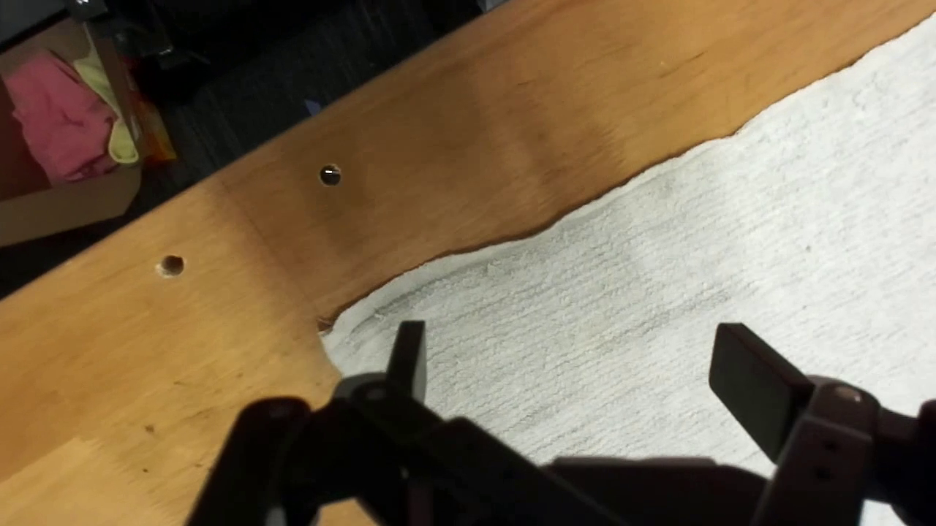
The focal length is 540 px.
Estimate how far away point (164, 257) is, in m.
0.239
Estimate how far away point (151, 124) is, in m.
0.969
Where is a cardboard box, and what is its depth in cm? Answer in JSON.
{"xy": [44, 209], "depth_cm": 80.2}
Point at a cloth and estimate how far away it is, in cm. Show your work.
Pixel: (63, 114)
Opposite edges: (26, 143), (96, 96)
Size in pixels = √((96 - 26)² + (143 - 96)²) = 84 px
Real size ≈ 15.0 cm
Distance = focal length · real size / size in pixels = 540 · 15.0 / 84 = 96.4 cm
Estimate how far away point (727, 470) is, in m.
0.094
